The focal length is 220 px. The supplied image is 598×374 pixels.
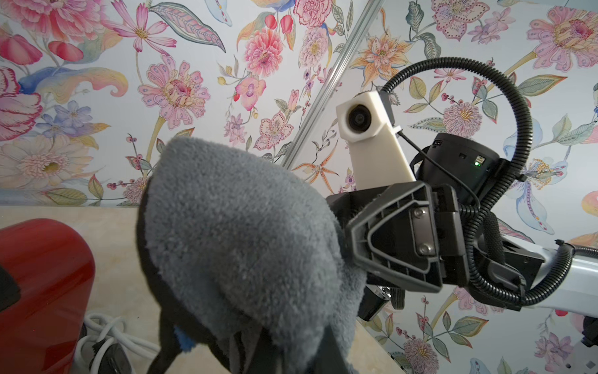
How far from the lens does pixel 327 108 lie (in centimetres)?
87.9

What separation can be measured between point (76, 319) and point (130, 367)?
0.136 meters

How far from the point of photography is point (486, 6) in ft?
2.057

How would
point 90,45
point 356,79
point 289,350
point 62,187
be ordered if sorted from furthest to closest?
point 356,79
point 62,187
point 90,45
point 289,350

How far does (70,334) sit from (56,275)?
0.242ft

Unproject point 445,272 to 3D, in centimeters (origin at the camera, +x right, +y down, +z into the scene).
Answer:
(9.6, 5.2, 14.7)

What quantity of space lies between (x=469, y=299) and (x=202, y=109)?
0.850 metres

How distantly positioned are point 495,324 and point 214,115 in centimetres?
89.2

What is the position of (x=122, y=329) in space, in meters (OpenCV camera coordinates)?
(-0.247, 0.185, 0.314)

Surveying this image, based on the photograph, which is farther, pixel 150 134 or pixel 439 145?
pixel 150 134

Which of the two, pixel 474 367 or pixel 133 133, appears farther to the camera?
pixel 474 367

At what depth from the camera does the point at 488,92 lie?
61.3 centimetres

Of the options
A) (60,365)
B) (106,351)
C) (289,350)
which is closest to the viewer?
(289,350)

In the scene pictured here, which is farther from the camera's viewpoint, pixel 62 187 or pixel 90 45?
pixel 62 187

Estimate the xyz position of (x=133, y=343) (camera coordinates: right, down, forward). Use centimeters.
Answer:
(-21.7, 19.3, 29.7)

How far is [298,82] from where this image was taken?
2.511 ft

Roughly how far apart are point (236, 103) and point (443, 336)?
845mm

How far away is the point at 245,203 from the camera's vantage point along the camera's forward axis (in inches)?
2.78

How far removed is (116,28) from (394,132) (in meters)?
0.503

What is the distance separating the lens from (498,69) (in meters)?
0.605

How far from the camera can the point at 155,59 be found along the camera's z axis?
0.448 meters

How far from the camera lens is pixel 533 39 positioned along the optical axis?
570 mm

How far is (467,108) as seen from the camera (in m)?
0.636
